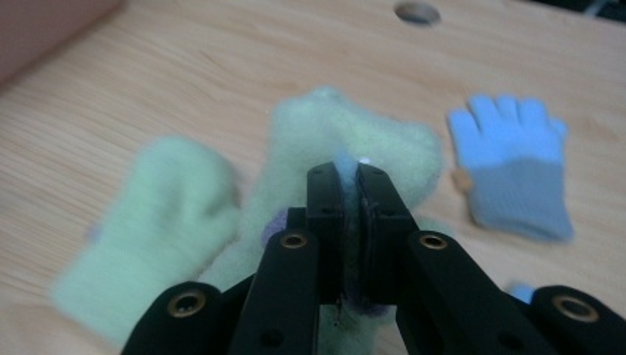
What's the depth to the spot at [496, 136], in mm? 238 mm
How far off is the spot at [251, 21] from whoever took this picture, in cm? 32.3 cm
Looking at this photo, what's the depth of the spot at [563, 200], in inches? 8.1 in
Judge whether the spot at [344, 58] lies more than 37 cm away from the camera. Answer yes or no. No
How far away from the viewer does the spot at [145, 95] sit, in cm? 25.9 cm
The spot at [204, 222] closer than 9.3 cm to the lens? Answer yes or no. No
